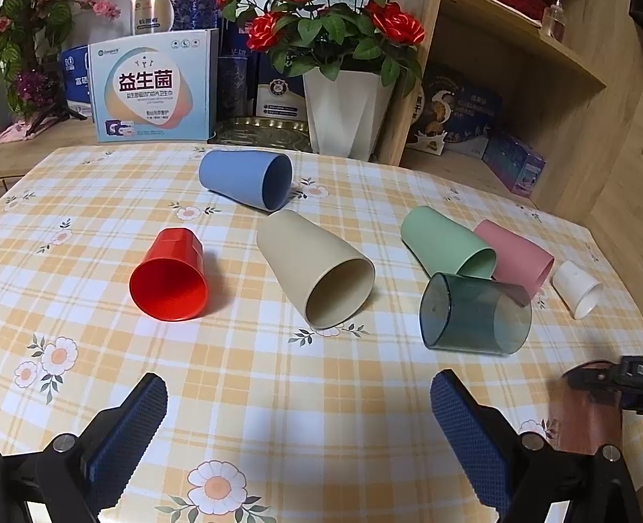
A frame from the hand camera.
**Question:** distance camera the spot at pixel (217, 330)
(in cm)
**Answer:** The camera is 25.8 centimetres from the spot at pixel (217, 330).

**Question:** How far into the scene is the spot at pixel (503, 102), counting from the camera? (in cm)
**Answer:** 76.5 centimetres.

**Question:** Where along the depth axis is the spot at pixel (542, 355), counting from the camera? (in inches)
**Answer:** Approximately 11.7 inches.

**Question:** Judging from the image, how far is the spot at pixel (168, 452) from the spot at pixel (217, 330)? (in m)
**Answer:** Roughly 0.110 metres in a straight line.

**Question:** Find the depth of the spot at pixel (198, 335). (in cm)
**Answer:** It's 24.9 centimetres away.

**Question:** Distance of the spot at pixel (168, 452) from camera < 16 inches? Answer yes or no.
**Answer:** Yes

